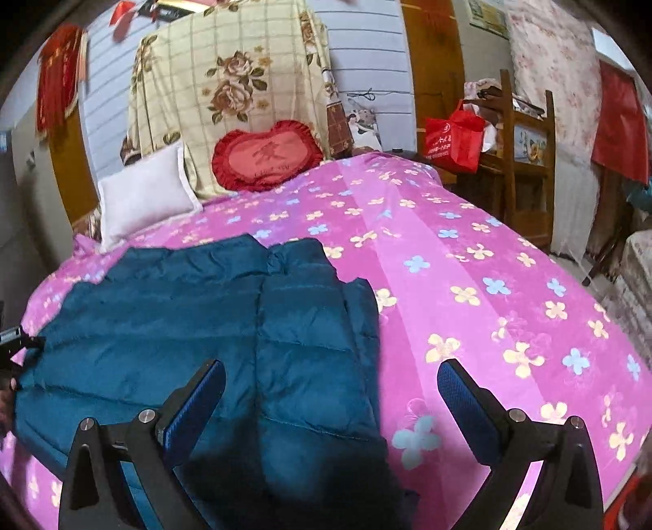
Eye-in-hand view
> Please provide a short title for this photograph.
Robot Grippers in a Bedroom
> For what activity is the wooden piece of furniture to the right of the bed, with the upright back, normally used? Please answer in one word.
Sitting
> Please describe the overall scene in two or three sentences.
A bed covered with a pink floral sheet fills most of the view, with a dark teal quilted item spread across it. A white pillow and a red ruffled cushion rest near the head of the bed, and a wooden chair with a red bag stands beyond it. Black gripper jaws with blue pads are visible in the foreground.
> Between the red heart cushion at (265,157) and point (145,240), how far is it in mm?
563 millimeters.
